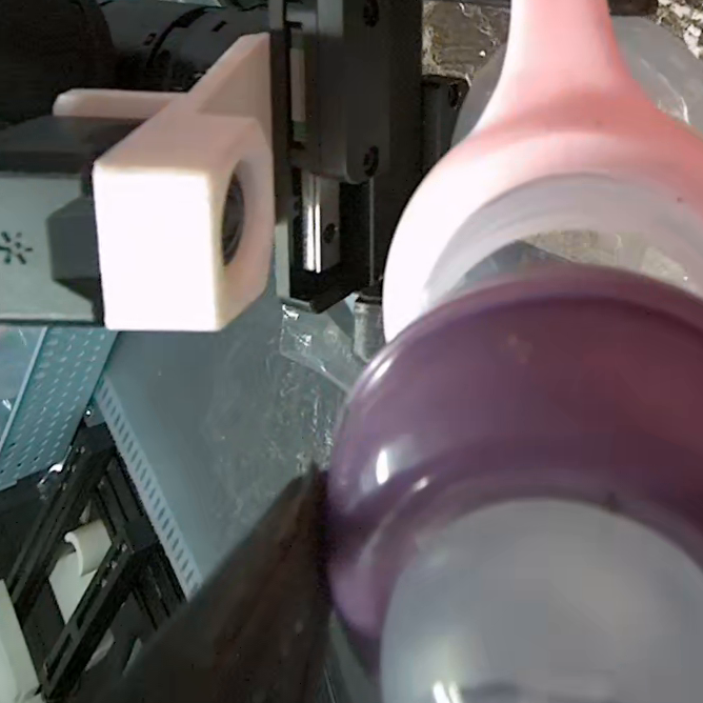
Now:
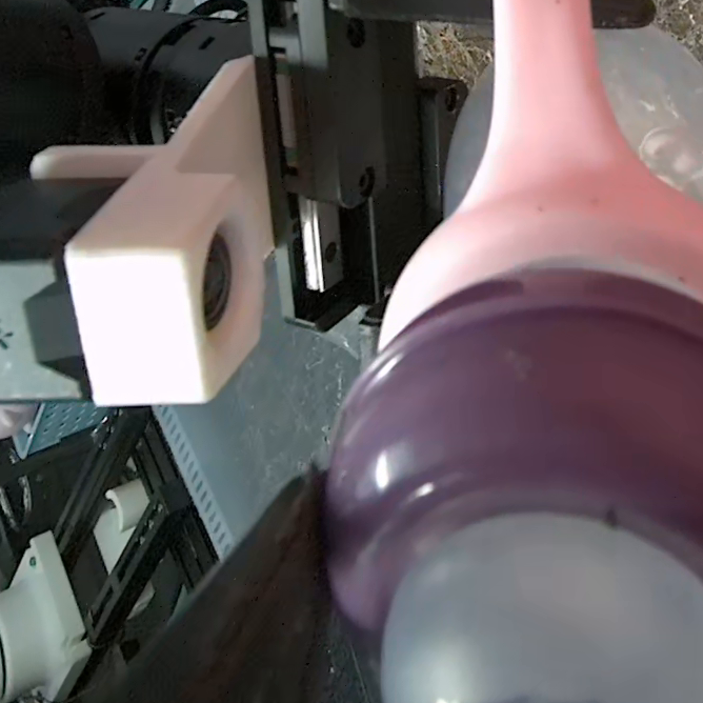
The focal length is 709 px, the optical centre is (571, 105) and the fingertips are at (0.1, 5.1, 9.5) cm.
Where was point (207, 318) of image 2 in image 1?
[225, 250]
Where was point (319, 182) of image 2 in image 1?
[325, 156]
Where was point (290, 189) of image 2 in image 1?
[295, 164]
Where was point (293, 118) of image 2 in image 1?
[303, 93]
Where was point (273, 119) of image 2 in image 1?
[283, 94]
